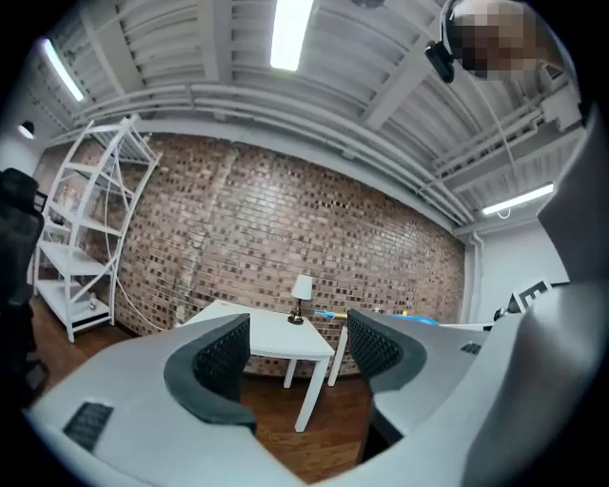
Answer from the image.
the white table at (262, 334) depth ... 0.75 m.
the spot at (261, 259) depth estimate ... 1.24 m.
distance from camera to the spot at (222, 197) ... 1.23 m.
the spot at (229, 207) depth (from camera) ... 1.23 m.
